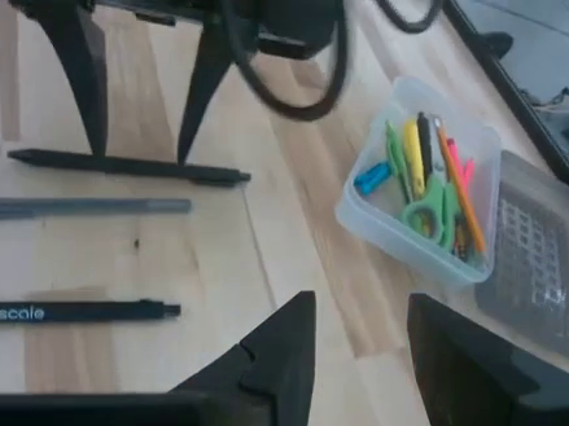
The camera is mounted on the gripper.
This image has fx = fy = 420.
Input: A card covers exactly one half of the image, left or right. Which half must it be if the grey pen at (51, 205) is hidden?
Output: left
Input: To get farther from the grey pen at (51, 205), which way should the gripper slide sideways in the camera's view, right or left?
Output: right
